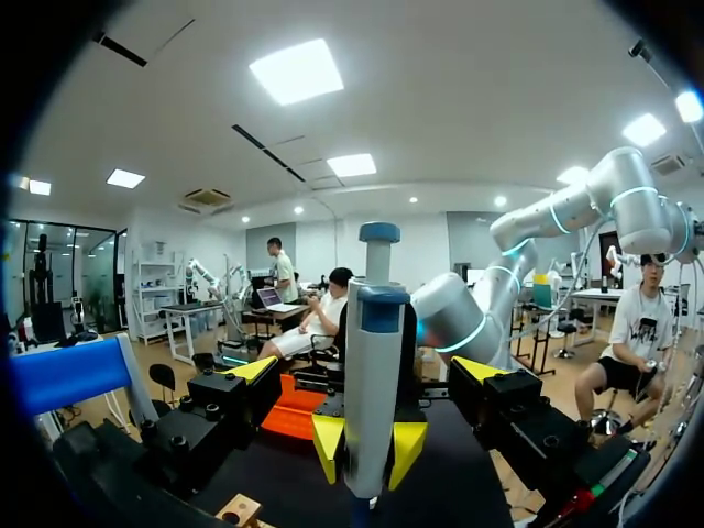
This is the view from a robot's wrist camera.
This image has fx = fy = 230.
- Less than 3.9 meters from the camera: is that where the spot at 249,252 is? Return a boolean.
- false
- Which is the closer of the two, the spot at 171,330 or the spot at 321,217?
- the spot at 171,330
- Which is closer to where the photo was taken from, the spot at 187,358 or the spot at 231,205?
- the spot at 187,358
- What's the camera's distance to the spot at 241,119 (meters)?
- approximately 1.65 meters
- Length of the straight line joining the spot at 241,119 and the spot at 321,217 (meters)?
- approximately 3.69 meters
